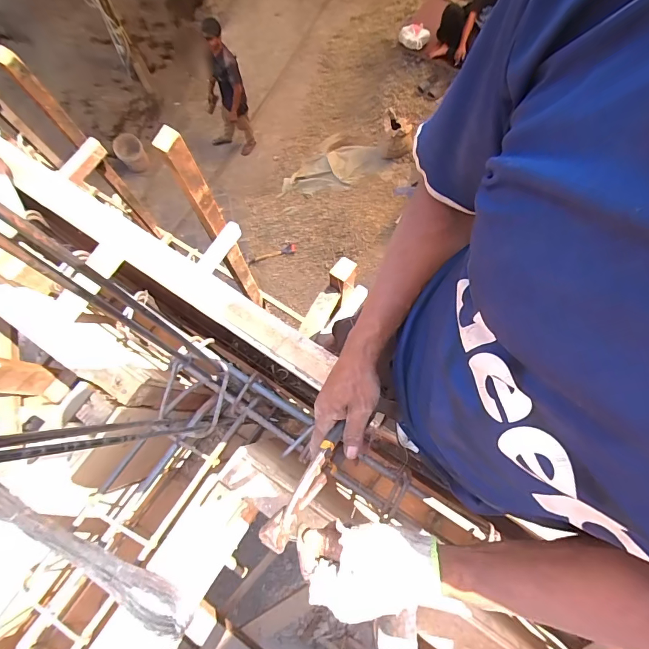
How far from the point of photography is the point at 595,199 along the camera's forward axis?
15.4cm

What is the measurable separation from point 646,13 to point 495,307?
138mm

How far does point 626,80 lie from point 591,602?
0.36m

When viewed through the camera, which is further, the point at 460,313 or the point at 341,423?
the point at 341,423

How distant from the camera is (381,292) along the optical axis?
0.42 metres

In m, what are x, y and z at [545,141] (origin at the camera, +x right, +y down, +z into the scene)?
(0.107, -0.088, 0.179)

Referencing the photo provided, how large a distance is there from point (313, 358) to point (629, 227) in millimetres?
518

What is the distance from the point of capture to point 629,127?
146 millimetres

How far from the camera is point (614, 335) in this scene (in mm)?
165

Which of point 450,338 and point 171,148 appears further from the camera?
point 171,148

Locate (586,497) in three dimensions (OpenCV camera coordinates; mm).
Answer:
(157, 103, 222)

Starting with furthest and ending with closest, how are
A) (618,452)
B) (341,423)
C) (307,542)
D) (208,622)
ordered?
1. (208,622)
2. (341,423)
3. (307,542)
4. (618,452)

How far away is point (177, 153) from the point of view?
3.270ft

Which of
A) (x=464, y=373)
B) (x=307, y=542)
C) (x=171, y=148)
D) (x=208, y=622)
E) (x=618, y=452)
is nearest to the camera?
(x=618, y=452)

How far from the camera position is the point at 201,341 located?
0.70 metres

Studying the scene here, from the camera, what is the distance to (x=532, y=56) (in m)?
0.19

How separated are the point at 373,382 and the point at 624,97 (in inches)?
12.61

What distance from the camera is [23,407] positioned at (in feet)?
3.21

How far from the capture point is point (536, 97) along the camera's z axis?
0.19 metres

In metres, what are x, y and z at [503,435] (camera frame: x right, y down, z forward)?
(0.128, 0.079, 0.265)

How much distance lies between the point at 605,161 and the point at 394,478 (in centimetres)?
59.3

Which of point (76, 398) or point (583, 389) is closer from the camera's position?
point (583, 389)

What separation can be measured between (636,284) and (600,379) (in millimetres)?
52
